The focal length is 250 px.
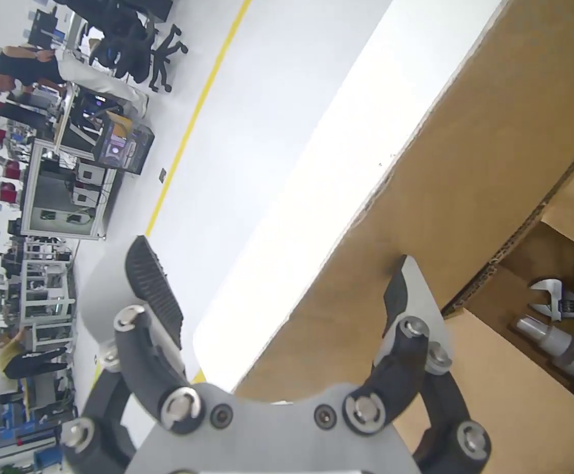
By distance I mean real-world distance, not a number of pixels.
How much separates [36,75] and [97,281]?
3.420 metres

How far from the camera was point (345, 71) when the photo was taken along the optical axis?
1136 mm

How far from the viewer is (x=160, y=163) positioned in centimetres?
219.1

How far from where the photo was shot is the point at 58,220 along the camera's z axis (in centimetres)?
259.9

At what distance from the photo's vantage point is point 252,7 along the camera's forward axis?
162.0cm

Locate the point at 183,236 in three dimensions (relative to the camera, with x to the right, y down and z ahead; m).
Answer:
(-0.799, -0.006, 1.845)

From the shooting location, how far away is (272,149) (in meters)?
1.368

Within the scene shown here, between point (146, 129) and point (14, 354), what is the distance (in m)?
4.060

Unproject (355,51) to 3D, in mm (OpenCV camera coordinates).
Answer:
(313, -844, 1113)

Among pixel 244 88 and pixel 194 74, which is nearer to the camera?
pixel 244 88

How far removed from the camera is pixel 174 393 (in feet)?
0.192

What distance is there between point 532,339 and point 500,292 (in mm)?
55

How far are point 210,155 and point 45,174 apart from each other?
230.8cm

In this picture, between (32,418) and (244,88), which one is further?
(32,418)

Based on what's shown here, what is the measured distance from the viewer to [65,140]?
2.170 meters

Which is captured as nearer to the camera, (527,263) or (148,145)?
(527,263)

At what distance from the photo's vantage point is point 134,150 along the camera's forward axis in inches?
90.29
